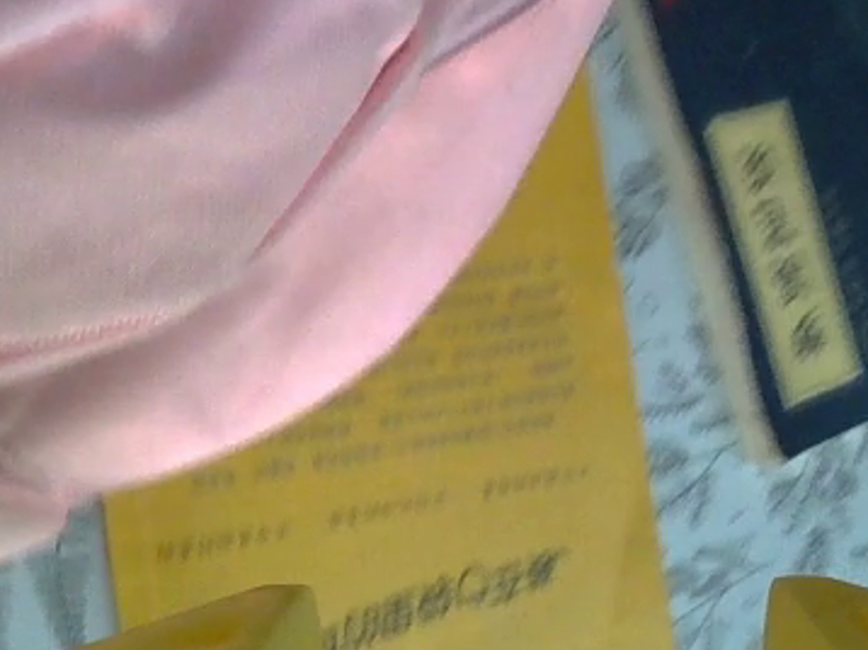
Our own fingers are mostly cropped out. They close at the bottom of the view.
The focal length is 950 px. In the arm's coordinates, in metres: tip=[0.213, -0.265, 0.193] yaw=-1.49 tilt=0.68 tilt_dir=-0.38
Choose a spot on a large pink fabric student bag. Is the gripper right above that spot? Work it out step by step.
Large pink fabric student bag: pixel (168, 20)
Going straight down, the gripper lands at: (330, 500)
Offset right in the picture ≈ -0.038 m
Offset up in the picture ≈ 0.067 m
Picture right, in the arm's axes = (cos(yaw), sin(yaw)) = (cos(-1.49), sin(-1.49)) = (0.081, -0.997)
Picture up, in the arm's axes = (-sin(yaw), cos(yaw)) = (0.997, 0.081)
Move = offset right × picture right + offset up × picture up = -0.038 × (0.081, -0.997) + 0.067 × (0.997, 0.081) = (0.064, 0.043) m
Goal = tip + move = (0.213, -0.265) + (0.064, 0.043) = (0.277, -0.222) m
Length of the move = √(0.064² + 0.043²) = 0.077 m
Lined up (within 0.02 m)? 0.077 ≥ 0.02, so no
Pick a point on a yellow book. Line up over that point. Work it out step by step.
Yellow book: pixel (459, 505)
Going straight down, the gripper lands at: (330, 500)
Offset right in the picture ≈ 0.034 m
Offset up in the picture ≈ -0.003 m
Picture right, in the arm's axes = (cos(yaw), sin(yaw)) = (cos(-1.49), sin(-1.49)) = (0.081, -0.997)
Picture up, in the arm's axes = (-sin(yaw), cos(yaw)) = (0.997, 0.081)
Move = offset right × picture right + offset up × picture up = 0.034 × (0.081, -0.997) + (-0.003) × (0.997, 0.081) = (0.000, -0.034) m
Goal = tip + move = (0.213, -0.265) + (0.000, -0.034) = (0.213, -0.299) m
Length of the move = √(0.000² + (-0.034)²) = 0.034 m
Lined up before the move (within 0.02 m)? 0.034 ≥ 0.02, so no
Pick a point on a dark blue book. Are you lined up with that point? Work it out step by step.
Dark blue book: pixel (811, 95)
Going straight down, the gripper lands at: (330, 500)
Offset right in the picture ≈ 0.153 m
Offset up in the picture ≈ 0.122 m
Picture right, in the arm's axes = (cos(yaw), sin(yaw)) = (cos(-1.49), sin(-1.49)) = (0.081, -0.997)
Picture up, in the arm's axes = (-sin(yaw), cos(yaw)) = (0.997, 0.081)
Move = offset right × picture right + offset up × picture up = 0.153 × (0.081, -0.997) + 0.122 × (0.997, 0.081) = (0.134, -0.143) m
Goal = tip + move = (0.213, -0.265) + (0.134, -0.143) = (0.347, -0.408) m
Length of the move = √(0.134² + (-0.143)²) = 0.196 m
Lined up (within 0.02 m)? 0.196 ≥ 0.02, so no
